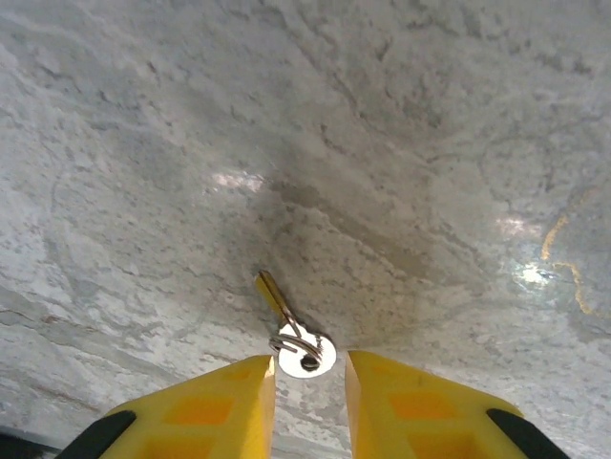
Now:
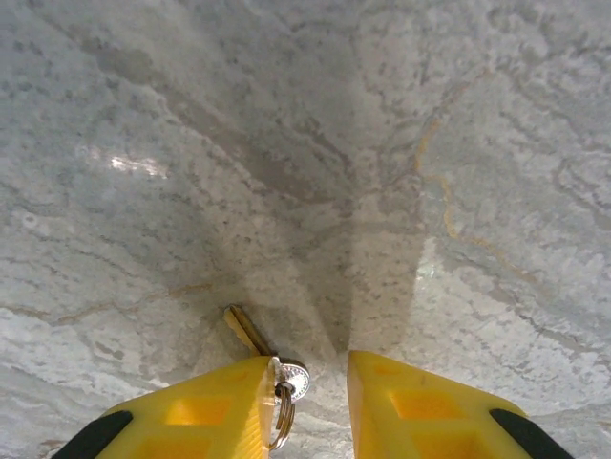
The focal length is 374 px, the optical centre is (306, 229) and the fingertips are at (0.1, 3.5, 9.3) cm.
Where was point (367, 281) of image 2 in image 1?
[498, 347]
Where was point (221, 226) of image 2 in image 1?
[368, 303]
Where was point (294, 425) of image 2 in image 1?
out of view
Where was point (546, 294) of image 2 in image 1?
out of view
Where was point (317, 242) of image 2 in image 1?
[450, 315]
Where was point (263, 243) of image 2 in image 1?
[402, 315]
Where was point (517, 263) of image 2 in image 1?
out of view
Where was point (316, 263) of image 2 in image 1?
[450, 332]
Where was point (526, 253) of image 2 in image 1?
out of view
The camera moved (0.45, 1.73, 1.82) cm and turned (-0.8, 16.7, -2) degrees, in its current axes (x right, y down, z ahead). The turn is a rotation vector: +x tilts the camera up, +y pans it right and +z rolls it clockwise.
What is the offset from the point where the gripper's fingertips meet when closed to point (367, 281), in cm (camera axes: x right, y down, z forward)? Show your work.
In image 1: (498, 347)
Lens distortion: small
Corrected for the turn = (498, 347) rotated by (0.8, -16.7, 2) degrees = (371, 335)
Disparity in y = 335 - 281 = 54 px
Pixels from centre = 335 - 229 = 106 px
Depth = (focal length * move down - pixels from centre * move ahead) / disparity = (374 * 1.73 - 106 * 1.82) / 54 = (647.02 - 192.92) / 54 = 454.1 / 54 = 8.4 cm
Right of the camera = (x - centre x) * depth / focal length = (367 - 306) * 8.4 / 374 = 1.4 cm
Down from the camera = (y - centre y) * depth / focal length = (281 - 229) * 8.4 / 374 = 1.2 cm
From the fingertips = (right, down, depth) - fingertips = (1.4, 1.2, 8.4) - (0.1, 3.5, 9.3) = (1.3, -2.3, -0.9) cm
Between the fingers? no
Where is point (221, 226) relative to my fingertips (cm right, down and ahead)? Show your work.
In image 1: (368, 303)
Lens distortion: small
Corrected for the turn = (368, 303) rotated by (0.8, -16.7, 2) degrees = (256, 297)
Disparity in y = 297 - 226 = 71 px
Pixels from centre = 297 - 229 = 68 px
Depth = (focal length * move down - pixels from centre * move ahead) / disparity = (374 * 1.73 - 68 * 1.82) / 71 = (647.02 - 123.76) / 71 = 523.26 / 71 = 7.4 cm
Right of the camera = (x - centre x) * depth / focal length = (221 - 306) * 7.4 / 374 = -1.7 cm
Down from the camera = (y - centre y) * depth / focal length = (226 - 229) * 7.4 / 374 = -0.1 cm
From the fingertips = (right, down, depth) - fingertips = (-1.7, -0.1, 7.4) - (0.1, 3.5, 9.3) = (-1.8, -3.6, -1.9) cm
Between the fingers? no
